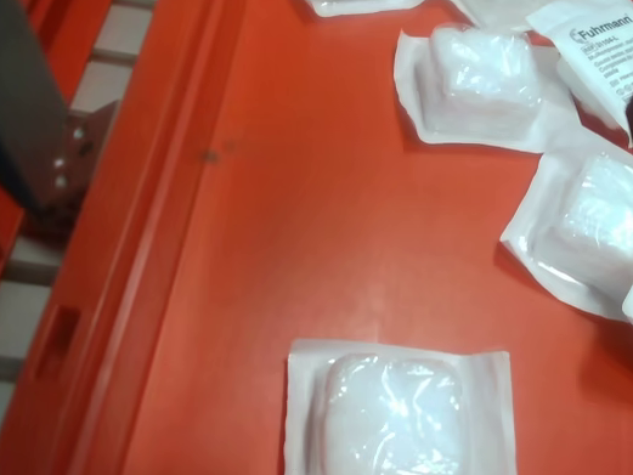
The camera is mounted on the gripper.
**Question:** How far does the camera sit from pixel (113, 265)?
**Answer:** 215 millimetres.

**Question:** Between pixel (600, 465) and pixel (209, 199), how far is it?
**Answer:** 187 millimetres.

**Question:** What's the depth to pixel (154, 463)?
**Answer:** 261 millimetres.

